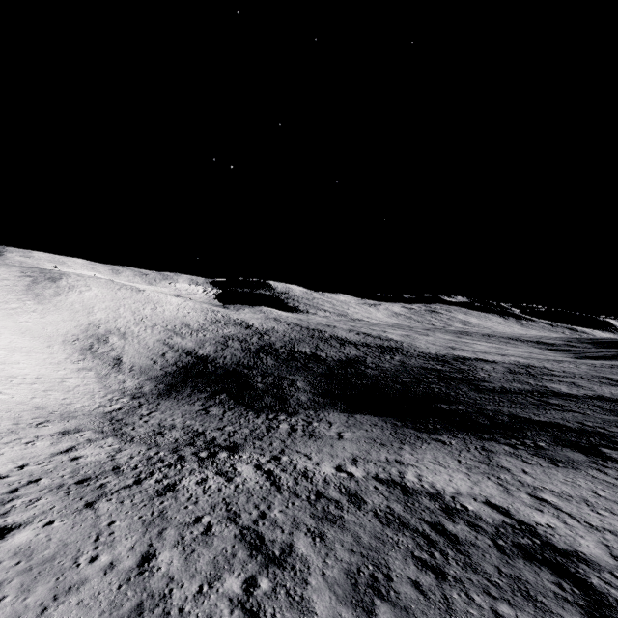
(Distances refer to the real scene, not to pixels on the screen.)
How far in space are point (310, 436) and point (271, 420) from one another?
7.27 metres

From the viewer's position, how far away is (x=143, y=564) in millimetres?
9633

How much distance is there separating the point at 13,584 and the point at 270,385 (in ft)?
131

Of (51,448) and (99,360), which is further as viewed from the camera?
(99,360)

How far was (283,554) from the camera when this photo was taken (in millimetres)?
10461

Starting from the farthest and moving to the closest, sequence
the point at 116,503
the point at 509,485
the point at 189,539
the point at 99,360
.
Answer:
the point at 99,360
the point at 509,485
the point at 116,503
the point at 189,539

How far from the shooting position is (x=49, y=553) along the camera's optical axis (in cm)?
984

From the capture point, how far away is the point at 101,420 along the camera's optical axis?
103 ft

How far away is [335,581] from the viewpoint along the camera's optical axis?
9.23m

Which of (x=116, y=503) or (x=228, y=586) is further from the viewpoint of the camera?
(x=116, y=503)

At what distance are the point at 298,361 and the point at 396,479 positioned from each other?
150 feet

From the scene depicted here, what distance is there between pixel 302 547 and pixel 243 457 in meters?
11.7

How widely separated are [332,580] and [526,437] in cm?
2234

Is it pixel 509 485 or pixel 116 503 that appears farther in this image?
pixel 509 485

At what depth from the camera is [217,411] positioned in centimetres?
3656

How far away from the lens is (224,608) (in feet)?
26.4

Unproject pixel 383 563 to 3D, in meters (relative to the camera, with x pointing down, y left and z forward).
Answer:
(8.36, -2.46, 10.15)

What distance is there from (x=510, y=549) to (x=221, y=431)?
23.8 metres

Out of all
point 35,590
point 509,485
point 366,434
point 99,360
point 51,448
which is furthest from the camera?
point 99,360

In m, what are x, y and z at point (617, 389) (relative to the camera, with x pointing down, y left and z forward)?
(10.18, -38.94, 39.00)

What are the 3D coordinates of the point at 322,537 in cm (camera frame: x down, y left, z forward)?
(858, -49, 1161)

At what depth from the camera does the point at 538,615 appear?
8188 mm

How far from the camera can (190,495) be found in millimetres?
14906
